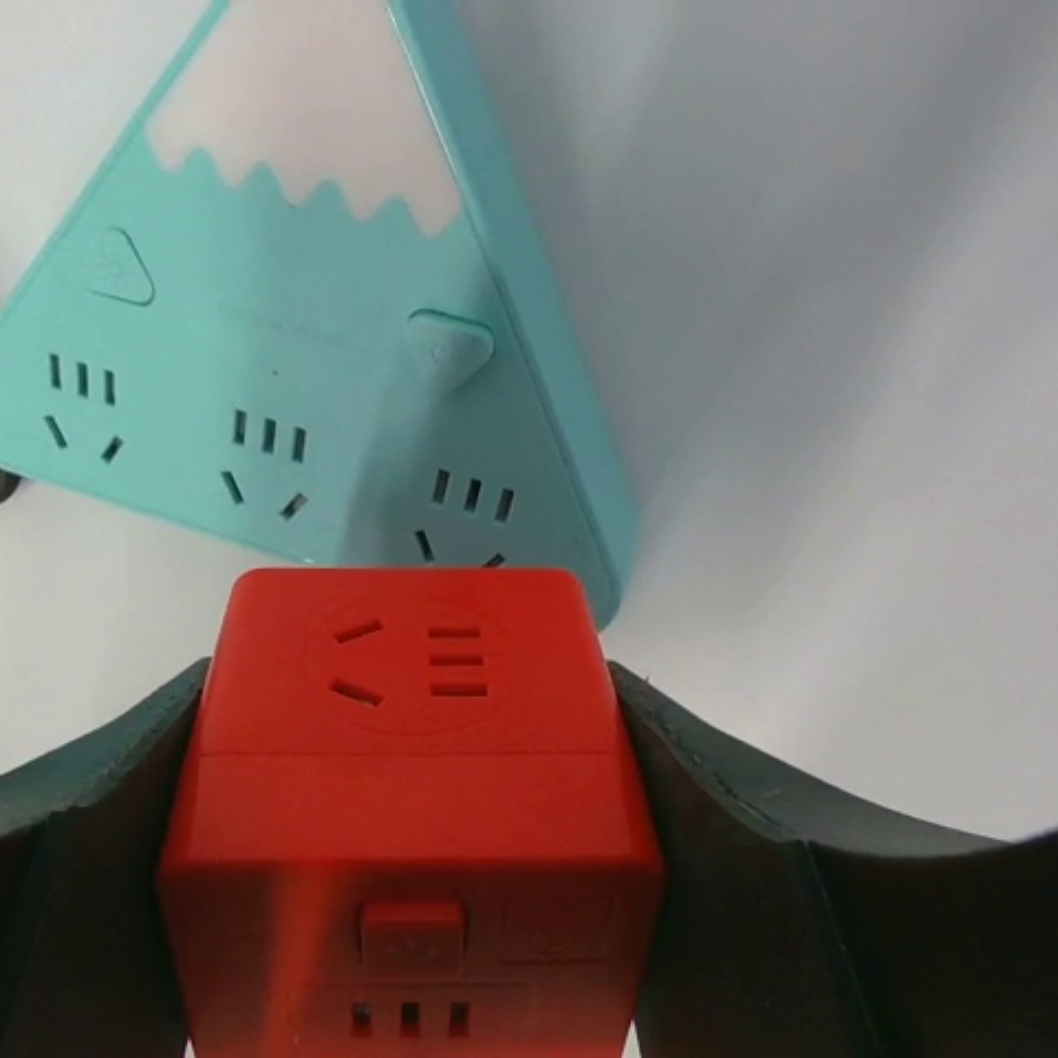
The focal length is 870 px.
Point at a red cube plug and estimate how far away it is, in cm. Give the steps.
Position in the image: (413, 818)
Edges: (173, 813), (649, 813)
Size in pixels = 649 - 173 = 476 px
True size ≈ 5.5 cm
Depth = focal length * true size / size in pixels = 870 * 5.5 / 476 = 10.1 cm
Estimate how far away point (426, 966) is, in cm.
10.0
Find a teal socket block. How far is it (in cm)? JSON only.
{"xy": [300, 331], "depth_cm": 16.1}
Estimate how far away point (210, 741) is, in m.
0.11
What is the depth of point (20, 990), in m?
0.07
